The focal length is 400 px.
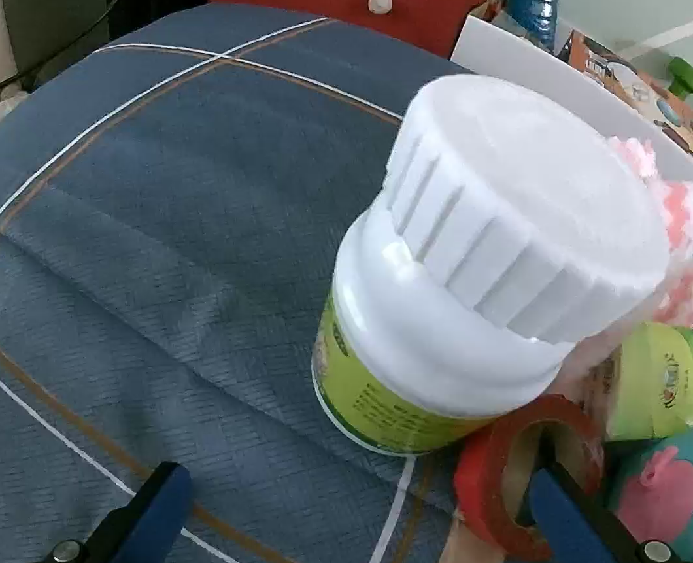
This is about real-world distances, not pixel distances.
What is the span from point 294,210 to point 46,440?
0.418 ft

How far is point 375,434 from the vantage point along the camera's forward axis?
101mm

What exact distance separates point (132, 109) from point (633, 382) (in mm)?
259

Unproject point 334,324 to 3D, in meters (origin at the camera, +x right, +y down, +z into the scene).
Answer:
(-0.003, 0.009, 0.088)

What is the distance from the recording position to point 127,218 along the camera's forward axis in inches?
5.67

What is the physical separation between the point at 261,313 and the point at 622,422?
13.6 cm

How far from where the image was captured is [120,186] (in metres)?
0.150

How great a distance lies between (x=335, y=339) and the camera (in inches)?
3.56

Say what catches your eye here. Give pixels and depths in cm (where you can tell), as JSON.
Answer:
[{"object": "red tape roll", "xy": [524, 478]}, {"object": "green label", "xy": [382, 389], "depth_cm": 8.1}]

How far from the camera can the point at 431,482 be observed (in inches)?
4.61

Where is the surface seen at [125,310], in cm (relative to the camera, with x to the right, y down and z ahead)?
(-7.8, 0.8, 12.8)

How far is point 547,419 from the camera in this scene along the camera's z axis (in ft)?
0.352

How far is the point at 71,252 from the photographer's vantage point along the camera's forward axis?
131mm

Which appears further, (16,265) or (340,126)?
(340,126)

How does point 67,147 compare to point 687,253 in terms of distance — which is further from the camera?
point 67,147

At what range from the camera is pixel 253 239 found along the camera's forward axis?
0.497 ft

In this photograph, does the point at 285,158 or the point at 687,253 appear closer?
the point at 687,253

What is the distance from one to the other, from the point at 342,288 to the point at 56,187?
15.0 centimetres
